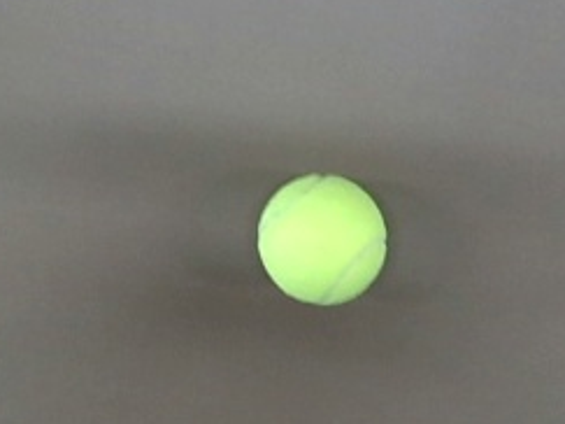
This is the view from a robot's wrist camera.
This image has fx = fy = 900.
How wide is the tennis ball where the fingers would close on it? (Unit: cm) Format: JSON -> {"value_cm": 6.3}
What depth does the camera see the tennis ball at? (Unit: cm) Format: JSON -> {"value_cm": 44.5}
